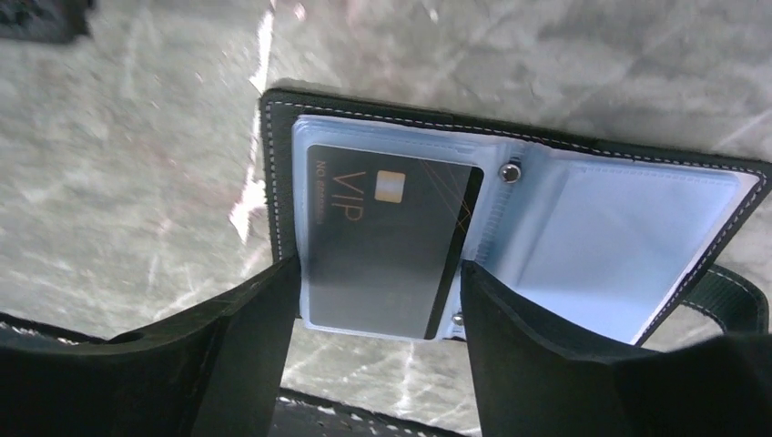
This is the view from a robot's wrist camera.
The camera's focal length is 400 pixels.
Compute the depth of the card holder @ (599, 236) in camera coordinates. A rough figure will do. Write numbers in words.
thirteen centimetres

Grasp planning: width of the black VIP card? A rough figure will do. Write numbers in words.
five centimetres

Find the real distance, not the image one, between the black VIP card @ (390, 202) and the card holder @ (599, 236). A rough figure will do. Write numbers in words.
seven centimetres

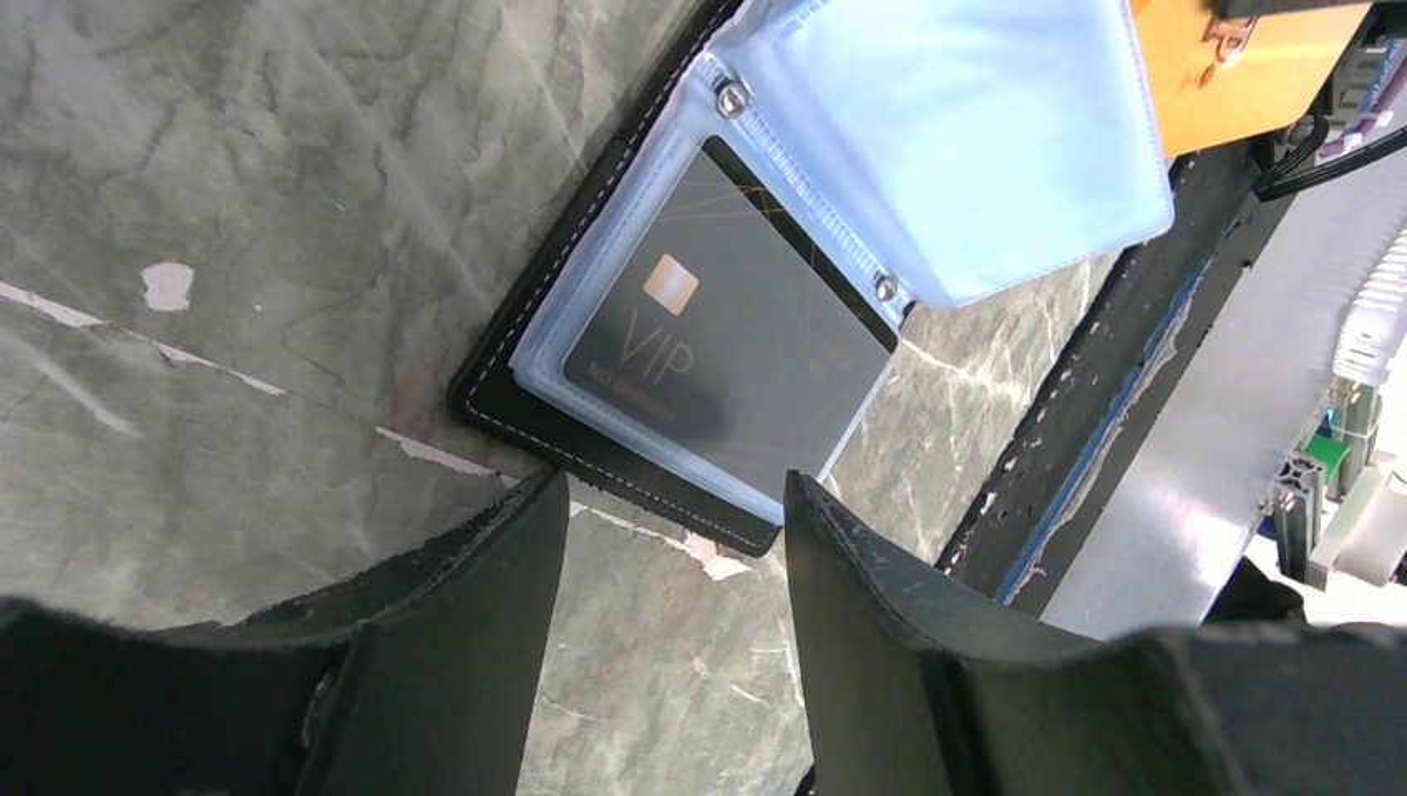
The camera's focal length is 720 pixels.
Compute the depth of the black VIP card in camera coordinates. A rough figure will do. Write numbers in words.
sixteen centimetres

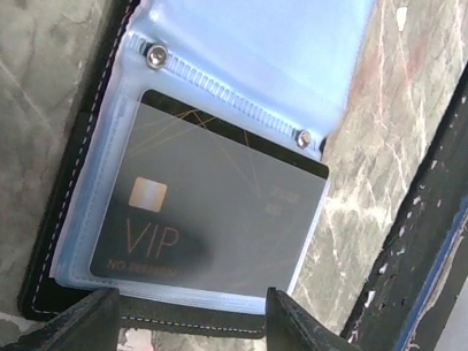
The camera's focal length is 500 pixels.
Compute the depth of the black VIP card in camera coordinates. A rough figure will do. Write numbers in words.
sixteen centimetres

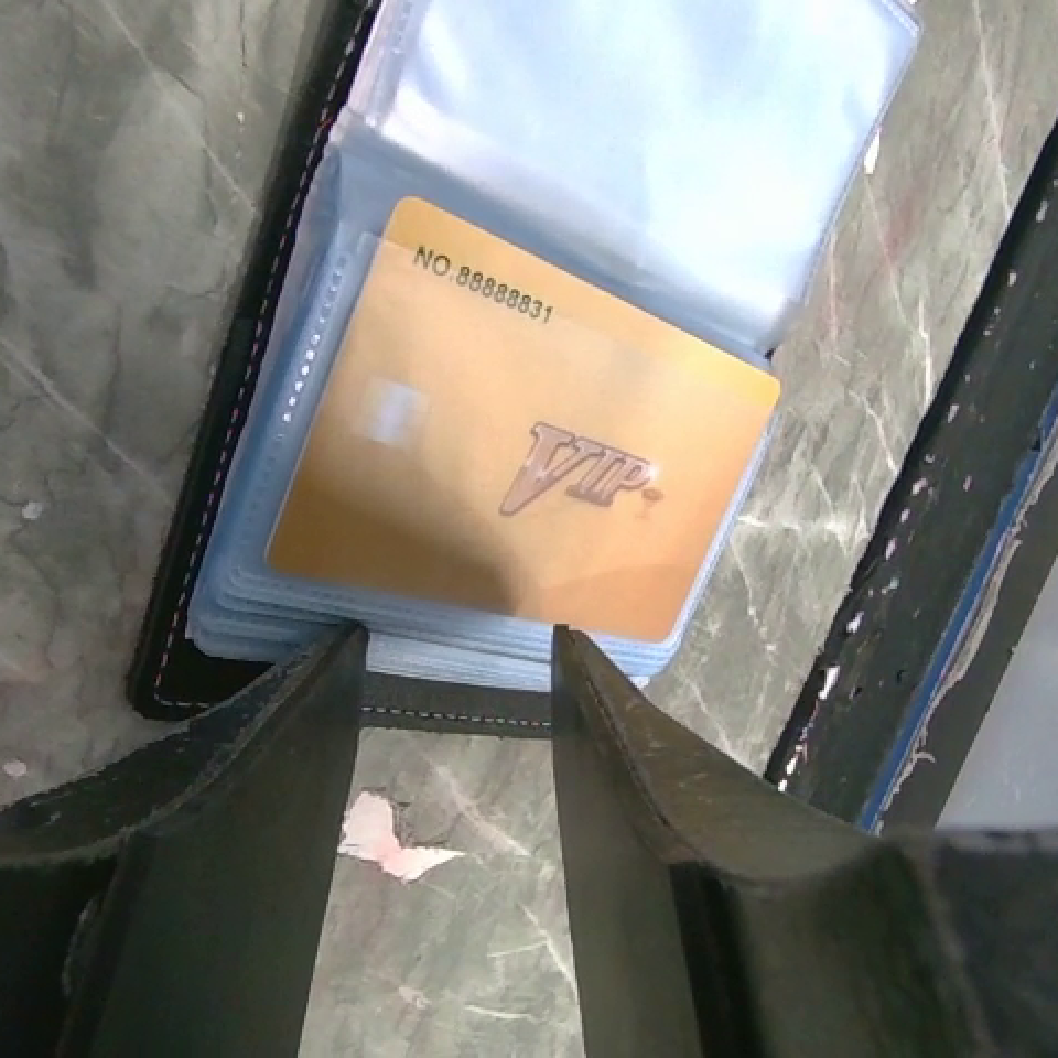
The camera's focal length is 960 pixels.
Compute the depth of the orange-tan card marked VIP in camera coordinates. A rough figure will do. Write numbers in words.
fifteen centimetres

